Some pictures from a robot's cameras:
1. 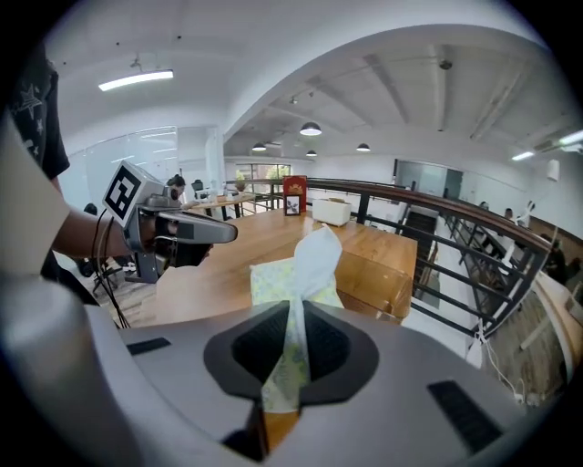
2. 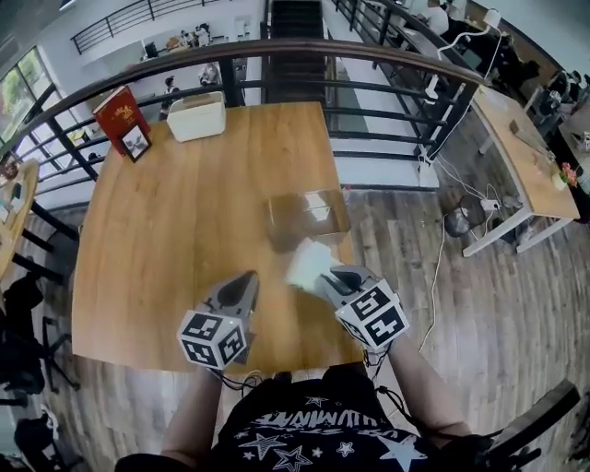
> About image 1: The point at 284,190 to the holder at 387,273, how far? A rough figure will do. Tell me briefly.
My estimate is 0.89m.
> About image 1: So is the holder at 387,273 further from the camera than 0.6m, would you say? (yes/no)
No.
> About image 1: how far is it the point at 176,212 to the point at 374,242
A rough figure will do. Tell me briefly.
About 0.72m, straight-line.
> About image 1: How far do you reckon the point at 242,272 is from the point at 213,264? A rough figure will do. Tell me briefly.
Roughly 0.13m in a straight line.
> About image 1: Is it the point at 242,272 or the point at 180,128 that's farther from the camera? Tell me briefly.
That would be the point at 180,128.
